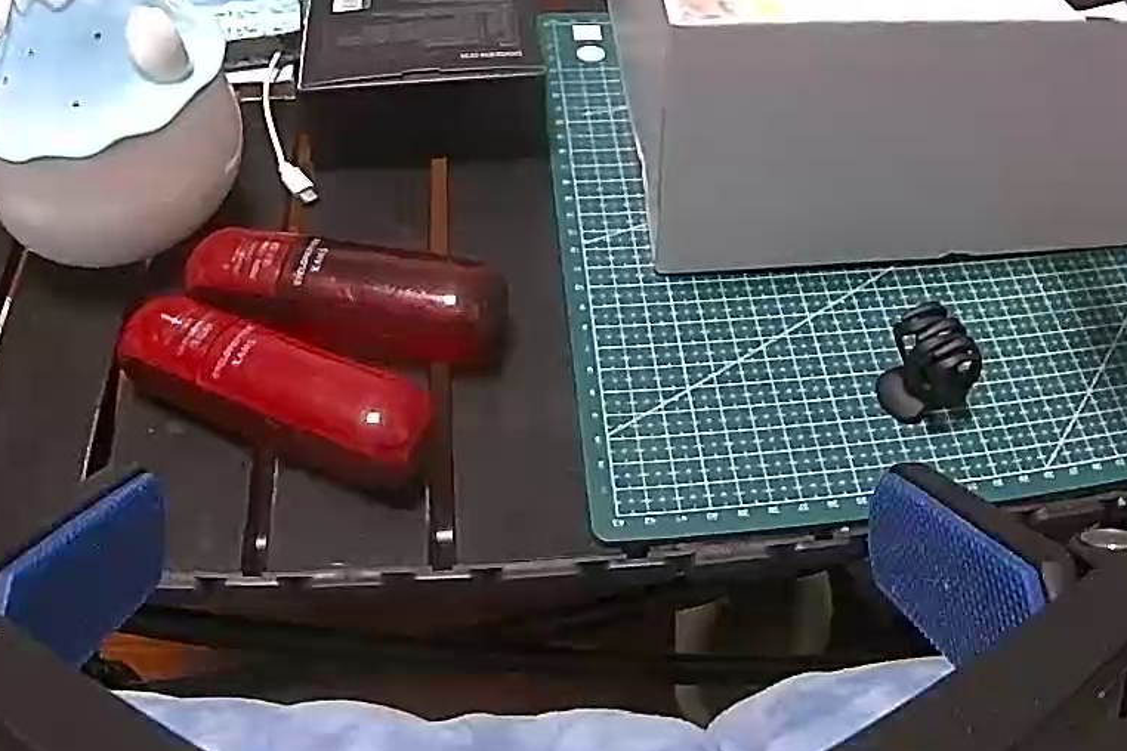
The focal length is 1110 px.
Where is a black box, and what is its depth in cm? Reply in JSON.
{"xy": [423, 43], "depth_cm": 46.1}
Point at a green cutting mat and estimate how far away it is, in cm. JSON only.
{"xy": [823, 368], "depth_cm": 38.1}
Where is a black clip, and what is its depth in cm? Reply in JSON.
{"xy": [933, 376], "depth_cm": 34.8}
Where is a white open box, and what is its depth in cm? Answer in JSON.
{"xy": [970, 147], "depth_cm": 37.8}
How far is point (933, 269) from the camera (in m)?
0.41
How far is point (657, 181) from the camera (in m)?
0.39
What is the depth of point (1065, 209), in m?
0.40
